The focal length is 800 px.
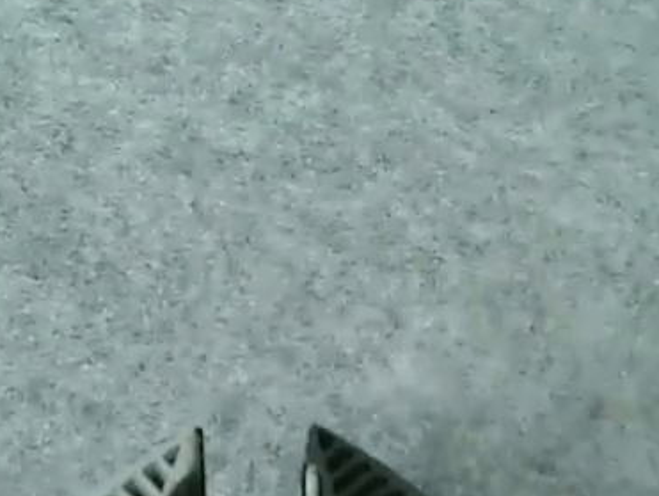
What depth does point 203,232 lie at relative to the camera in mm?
190

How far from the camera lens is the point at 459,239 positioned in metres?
0.19

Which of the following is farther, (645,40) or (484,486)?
(645,40)

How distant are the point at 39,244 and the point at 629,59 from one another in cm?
15.5

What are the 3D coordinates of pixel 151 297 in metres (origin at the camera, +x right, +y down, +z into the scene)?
(-0.041, 0.011, 0.182)

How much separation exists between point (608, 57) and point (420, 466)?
0.388ft

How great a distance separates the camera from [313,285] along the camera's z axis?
18.5cm

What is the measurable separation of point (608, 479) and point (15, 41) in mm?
179

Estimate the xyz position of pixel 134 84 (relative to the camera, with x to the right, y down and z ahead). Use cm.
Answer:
(-5.0, -4.2, 20.7)

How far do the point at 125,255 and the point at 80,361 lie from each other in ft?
0.09

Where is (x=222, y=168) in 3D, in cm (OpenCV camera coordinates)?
(-2.6, -1.9, 19.8)

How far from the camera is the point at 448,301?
184 millimetres

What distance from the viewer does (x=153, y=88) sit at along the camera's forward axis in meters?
0.21

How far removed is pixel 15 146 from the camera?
19.8 centimetres

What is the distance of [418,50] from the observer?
0.705 feet

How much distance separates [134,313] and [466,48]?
0.11 metres

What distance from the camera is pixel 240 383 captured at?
0.17 meters

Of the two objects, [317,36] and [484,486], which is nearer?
[484,486]

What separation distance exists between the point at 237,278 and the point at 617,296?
8.7cm

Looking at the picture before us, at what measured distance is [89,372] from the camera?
0.569 ft
